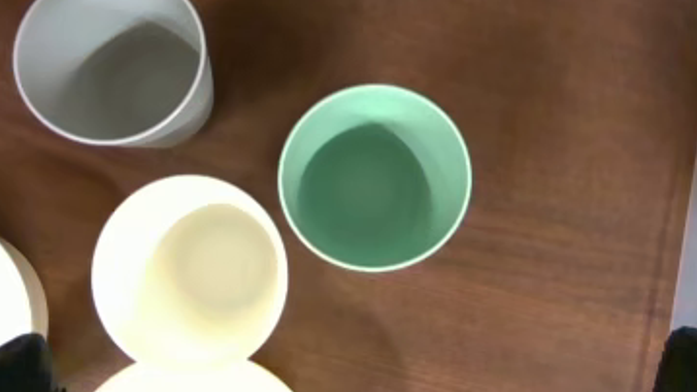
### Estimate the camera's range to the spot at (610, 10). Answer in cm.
35.0 centimeters

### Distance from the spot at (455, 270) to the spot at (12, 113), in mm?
252 millimeters

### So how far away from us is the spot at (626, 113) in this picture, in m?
0.346 meters

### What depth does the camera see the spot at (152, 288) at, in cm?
29.6 centimeters

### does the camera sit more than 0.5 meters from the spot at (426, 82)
no

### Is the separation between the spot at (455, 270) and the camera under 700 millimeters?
yes

